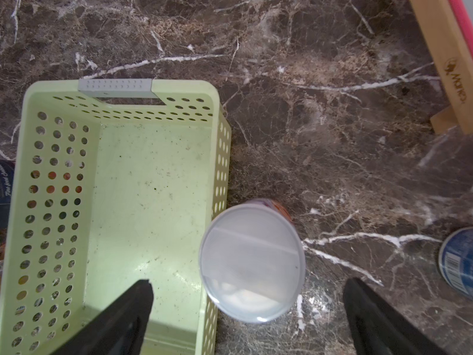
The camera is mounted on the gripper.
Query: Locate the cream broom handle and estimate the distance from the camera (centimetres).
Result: I can't answer that: there isn't a cream broom handle in the photo.
Query: At which pixel can you see the basket, and how far away, in centimetres?
Result: <56, 214>, 22.8 cm
